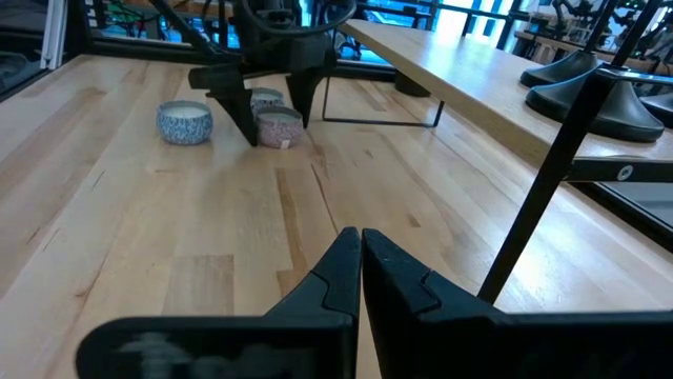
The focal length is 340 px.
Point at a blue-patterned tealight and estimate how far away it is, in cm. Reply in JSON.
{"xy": [183, 116], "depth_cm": 37.9}
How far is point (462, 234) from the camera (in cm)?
33.0
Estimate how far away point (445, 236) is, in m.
0.324
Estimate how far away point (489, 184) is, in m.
0.430
